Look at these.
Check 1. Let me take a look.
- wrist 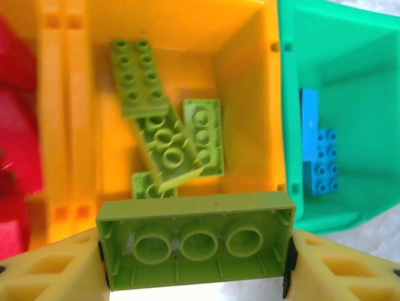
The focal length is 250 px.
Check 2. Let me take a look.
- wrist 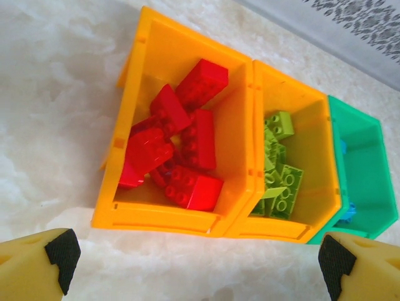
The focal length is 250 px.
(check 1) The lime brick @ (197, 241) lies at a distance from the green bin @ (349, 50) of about 230 mm.
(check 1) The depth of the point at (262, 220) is 84 mm.
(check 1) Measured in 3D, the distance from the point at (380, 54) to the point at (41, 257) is 261 mm.
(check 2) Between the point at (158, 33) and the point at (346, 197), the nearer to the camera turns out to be the point at (158, 33).
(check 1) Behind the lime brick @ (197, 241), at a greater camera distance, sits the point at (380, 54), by 116 mm.
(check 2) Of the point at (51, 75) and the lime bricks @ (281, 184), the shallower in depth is the point at (51, 75).
